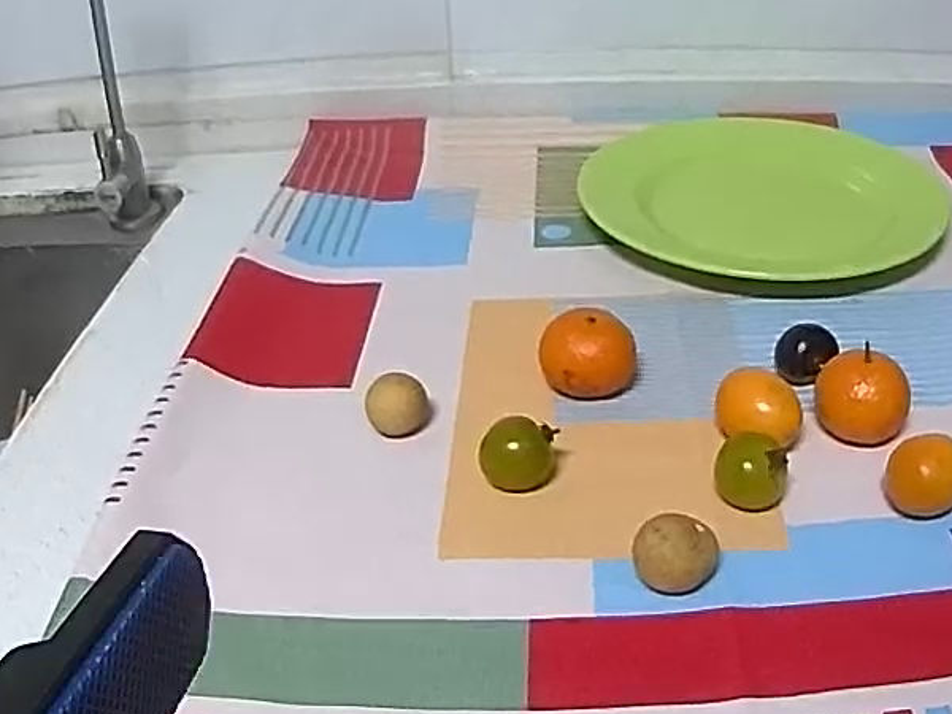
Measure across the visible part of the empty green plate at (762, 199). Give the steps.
Actual size: about 21.6 cm
Edges: (579, 185), (951, 222)
Size in the image = sqrt((951 - 579)^2 + (222 - 185)^2) = 374 px
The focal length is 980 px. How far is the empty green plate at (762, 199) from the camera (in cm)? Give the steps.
Distance = focal length * actual size / size in the image = 980 * 21.6 / 374 = 56.6 cm
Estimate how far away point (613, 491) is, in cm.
36.7
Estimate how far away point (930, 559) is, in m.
0.330
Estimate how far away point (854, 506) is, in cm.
35.6
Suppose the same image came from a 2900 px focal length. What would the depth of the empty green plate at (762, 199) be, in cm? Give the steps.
Distance = focal length * actual size / size in the image = 2900 * 21.6 / 374 = 167.5 cm
